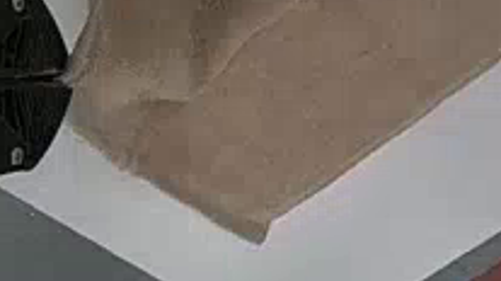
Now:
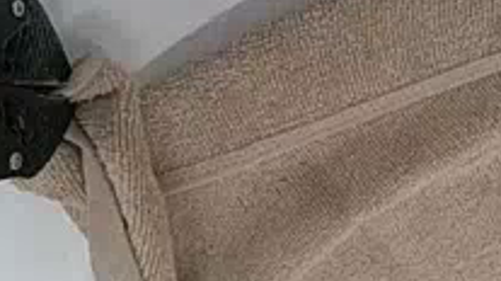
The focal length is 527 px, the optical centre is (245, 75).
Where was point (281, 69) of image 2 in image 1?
out of view
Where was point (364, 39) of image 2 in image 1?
out of view
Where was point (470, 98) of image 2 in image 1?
out of view
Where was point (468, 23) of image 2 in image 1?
out of view
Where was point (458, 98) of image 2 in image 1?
out of view
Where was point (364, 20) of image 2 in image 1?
out of view
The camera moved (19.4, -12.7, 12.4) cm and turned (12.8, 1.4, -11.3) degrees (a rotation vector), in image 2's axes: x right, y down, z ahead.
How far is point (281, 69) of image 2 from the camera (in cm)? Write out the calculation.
In image 1: out of view, so can't triangulate
Depth ≈ 23.2 cm
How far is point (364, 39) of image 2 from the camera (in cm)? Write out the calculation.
In image 1: out of view, so can't triangulate
Depth ≈ 23.3 cm
